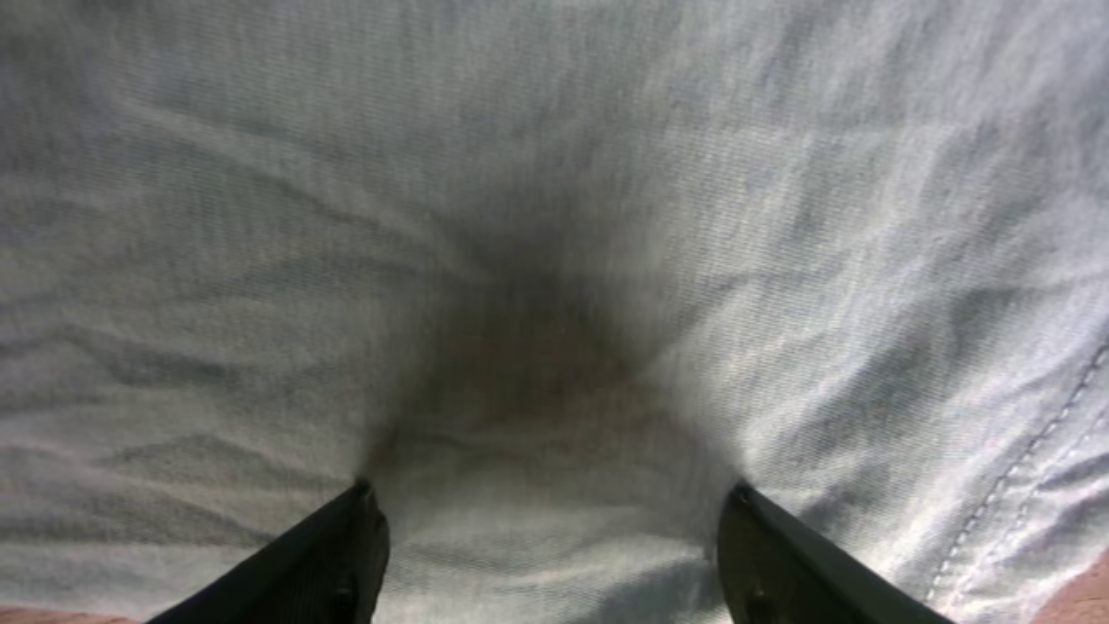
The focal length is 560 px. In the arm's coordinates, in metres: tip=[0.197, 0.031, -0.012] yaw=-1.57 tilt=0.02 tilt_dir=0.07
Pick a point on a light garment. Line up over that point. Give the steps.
Light garment: at (567, 260)
Going straight down, the gripper lands at: (548, 516)
Gap right in the image ≈ 0.002 m
Gap up in the image ≈ 0.046 m
Image right, in the arm's axes = (cos(yaw), sin(yaw)) = (cos(-1.57), sin(-1.57)) = (0.001, -1.000)
Image up, in the arm's axes = (-sin(yaw), cos(yaw)) = (1.000, 0.001)
Move = gap right × image right + gap up × image up = 0.002 × (0.001, -1.000) + 0.046 × (1.000, 0.001) = (0.046, -0.002) m
Goal = tip + move = (0.197, 0.031) + (0.046, -0.002) = (0.243, 0.029) m
Length of the move = √(0.046² + (-0.002)²) = 0.046 m
Lined up before moving (within 0.02 m)? 0.046 ≥ 0.02, so no
